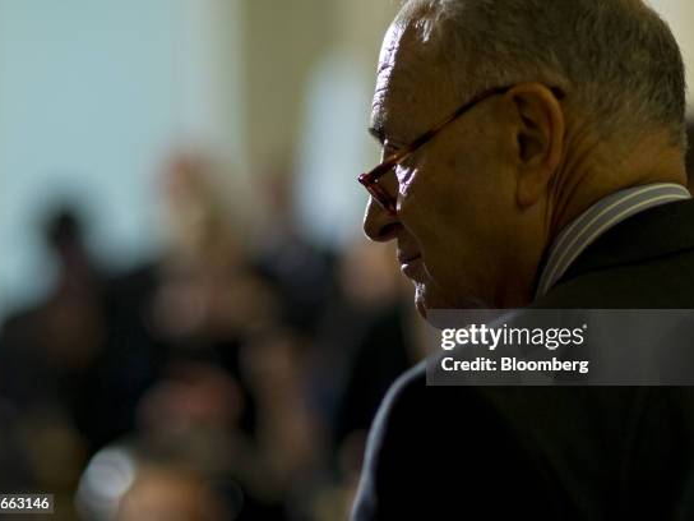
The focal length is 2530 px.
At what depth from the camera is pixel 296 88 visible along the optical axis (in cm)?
1638

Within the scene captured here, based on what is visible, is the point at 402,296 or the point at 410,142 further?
the point at 402,296

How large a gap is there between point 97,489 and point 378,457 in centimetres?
433

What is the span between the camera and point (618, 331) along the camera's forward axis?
274 centimetres

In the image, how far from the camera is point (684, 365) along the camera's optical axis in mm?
2719

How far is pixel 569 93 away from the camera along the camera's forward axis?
299 cm

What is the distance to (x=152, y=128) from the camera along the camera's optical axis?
16.7 meters

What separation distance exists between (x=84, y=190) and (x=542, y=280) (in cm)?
1285

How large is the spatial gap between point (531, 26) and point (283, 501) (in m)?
5.04

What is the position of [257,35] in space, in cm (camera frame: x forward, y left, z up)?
(1662, 59, 148)

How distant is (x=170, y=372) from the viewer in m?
9.14

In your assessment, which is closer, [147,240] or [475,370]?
[475,370]

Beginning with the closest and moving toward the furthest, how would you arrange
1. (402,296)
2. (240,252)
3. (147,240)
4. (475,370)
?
(475,370), (402,296), (240,252), (147,240)

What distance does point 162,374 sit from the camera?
917 cm

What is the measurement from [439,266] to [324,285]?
6.81 metres

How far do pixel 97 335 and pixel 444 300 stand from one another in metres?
6.65

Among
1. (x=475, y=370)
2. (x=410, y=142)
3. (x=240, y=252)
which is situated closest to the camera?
(x=475, y=370)

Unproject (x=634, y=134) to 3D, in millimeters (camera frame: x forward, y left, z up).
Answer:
(3062, -348, 152)

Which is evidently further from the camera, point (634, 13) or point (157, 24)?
point (157, 24)

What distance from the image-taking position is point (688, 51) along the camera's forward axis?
454 inches

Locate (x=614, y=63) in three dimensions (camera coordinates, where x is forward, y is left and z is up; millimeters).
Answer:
(3011, -318, 235)

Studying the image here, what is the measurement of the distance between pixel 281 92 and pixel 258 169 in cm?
87

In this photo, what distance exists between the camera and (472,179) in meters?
3.10
